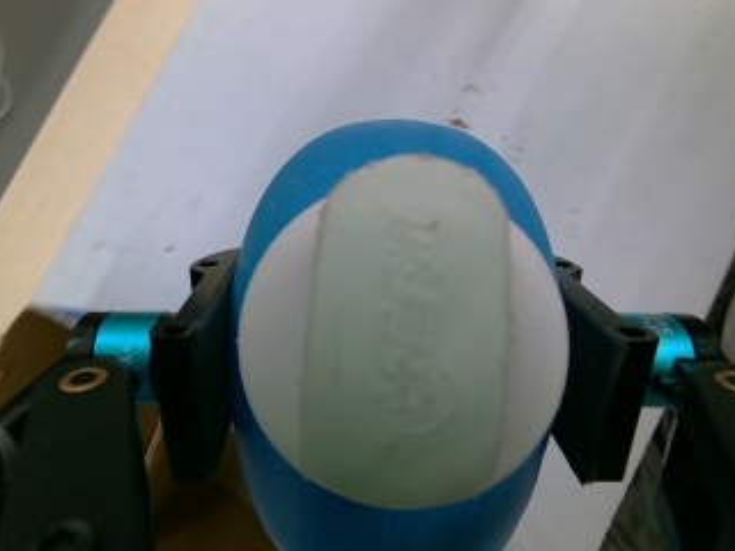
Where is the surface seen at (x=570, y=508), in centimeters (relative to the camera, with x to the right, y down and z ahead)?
(15.4, 17.7, 38.7)

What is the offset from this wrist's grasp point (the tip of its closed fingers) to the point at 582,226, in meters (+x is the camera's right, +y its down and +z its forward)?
(0.170, -0.047, 0.298)

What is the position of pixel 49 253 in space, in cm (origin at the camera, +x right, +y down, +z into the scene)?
(-29.1, -2.0, 43.6)

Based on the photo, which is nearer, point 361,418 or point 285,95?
point 361,418

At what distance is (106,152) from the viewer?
444 mm

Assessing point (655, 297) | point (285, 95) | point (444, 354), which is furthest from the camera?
point (285, 95)

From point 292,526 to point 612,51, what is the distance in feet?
1.538

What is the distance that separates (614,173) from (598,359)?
1.261ft

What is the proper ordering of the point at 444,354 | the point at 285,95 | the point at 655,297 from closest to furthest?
the point at 444,354 < the point at 655,297 < the point at 285,95

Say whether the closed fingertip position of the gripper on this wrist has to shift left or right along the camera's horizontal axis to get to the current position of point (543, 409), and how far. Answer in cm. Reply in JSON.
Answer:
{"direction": "right", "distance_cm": 2.2}

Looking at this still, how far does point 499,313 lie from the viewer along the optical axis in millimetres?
65

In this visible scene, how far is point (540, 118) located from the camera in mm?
423

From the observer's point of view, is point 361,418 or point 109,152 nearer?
point 361,418

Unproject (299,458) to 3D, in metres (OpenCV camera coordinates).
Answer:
(-0.009, 0.025, 0.067)

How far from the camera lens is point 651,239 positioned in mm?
410

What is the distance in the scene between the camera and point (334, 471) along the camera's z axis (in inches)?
2.62

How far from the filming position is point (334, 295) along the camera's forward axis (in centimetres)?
6.4

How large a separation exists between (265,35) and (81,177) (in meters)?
0.213

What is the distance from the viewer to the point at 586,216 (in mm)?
413

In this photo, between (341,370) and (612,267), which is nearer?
(341,370)

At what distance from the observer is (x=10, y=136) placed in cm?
110.8

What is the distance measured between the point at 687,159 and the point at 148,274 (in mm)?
455

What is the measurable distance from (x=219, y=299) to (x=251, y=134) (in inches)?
14.66

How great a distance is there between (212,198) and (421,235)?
1.274ft

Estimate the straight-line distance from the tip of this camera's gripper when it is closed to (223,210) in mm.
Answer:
337

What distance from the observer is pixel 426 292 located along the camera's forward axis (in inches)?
2.52

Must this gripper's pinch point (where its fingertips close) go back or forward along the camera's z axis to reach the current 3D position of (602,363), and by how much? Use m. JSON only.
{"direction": "back", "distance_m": 0.033}
